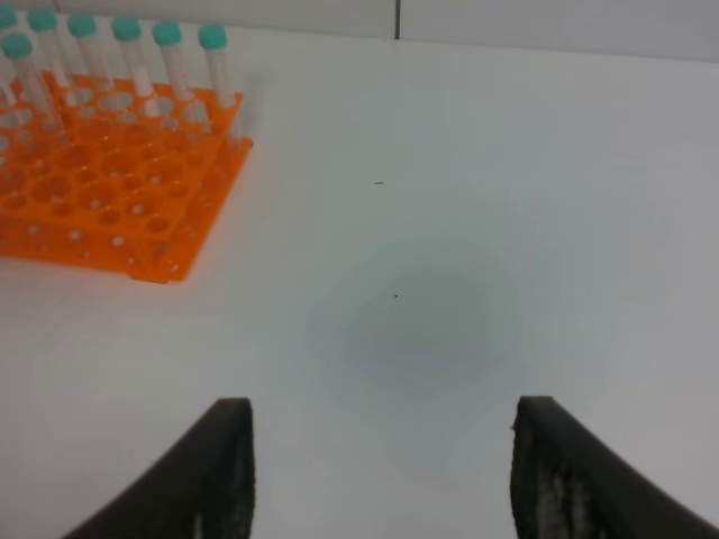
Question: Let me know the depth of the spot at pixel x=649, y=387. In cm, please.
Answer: Roughly 45.0 cm from the viewpoint.

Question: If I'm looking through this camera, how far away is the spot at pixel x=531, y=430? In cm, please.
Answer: Looks like 10.7 cm.

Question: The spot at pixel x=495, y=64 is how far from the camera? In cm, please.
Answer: The spot at pixel x=495, y=64 sits about 68.8 cm away.

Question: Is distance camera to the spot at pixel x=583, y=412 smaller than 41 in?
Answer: yes

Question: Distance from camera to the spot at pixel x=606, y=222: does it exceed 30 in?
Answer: no

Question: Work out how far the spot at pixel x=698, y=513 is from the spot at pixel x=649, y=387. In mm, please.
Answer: Around 83 mm, point to point.

